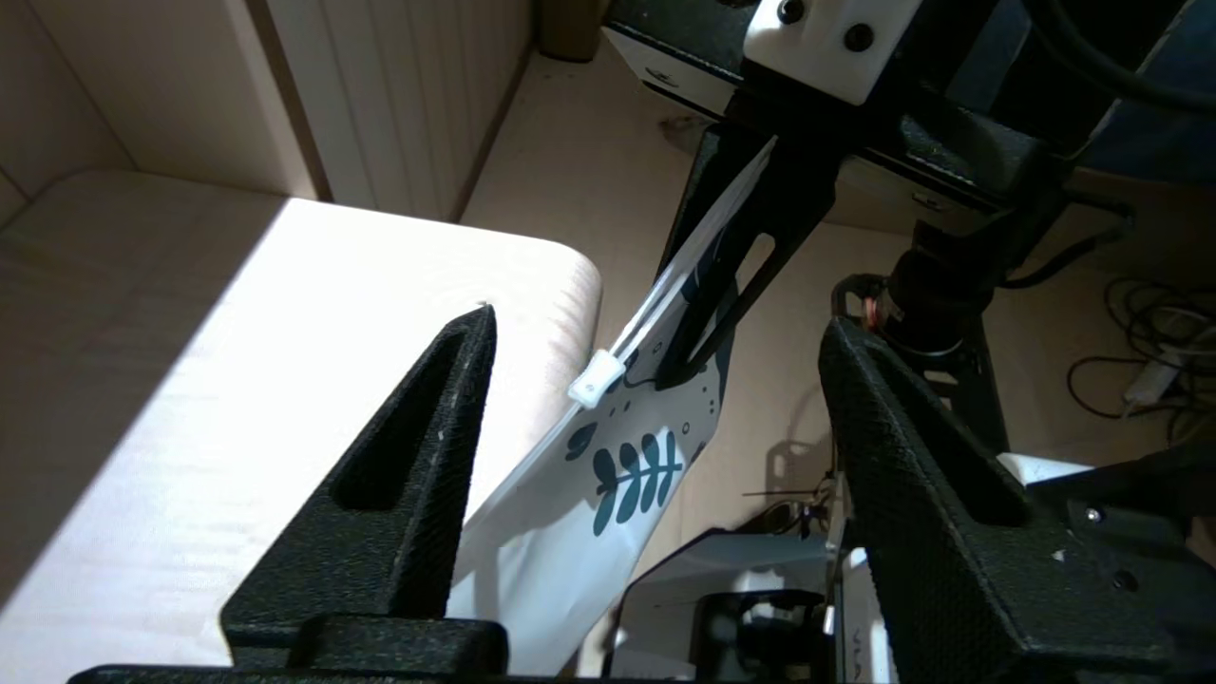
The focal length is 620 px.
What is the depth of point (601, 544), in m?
0.169
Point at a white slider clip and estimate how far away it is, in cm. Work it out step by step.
Position in the image: (605, 369)
Endpoints: (579, 402), (614, 357)
Apparent size = √((614 − 579)² + (402 − 357)²) = 57 px
Real size ≈ 1.3 cm
Depth = focal length × real size ÷ apparent size = 620 × 1.3 ÷ 57 = 14.1 cm
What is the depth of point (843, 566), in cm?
49.5
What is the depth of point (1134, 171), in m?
1.266
